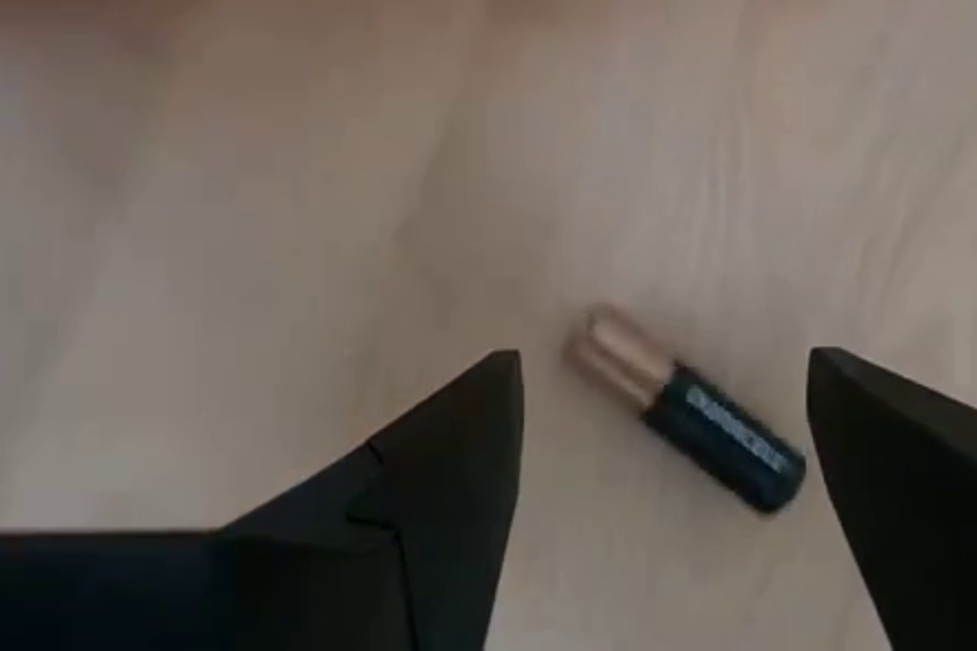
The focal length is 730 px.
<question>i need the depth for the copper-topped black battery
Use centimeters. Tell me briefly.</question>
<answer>It's about 12.8 centimetres away.</answer>
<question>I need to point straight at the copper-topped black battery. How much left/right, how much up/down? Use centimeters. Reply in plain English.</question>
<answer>0.5 centimetres to the right and 1.4 centimetres down to line up with the copper-topped black battery.</answer>
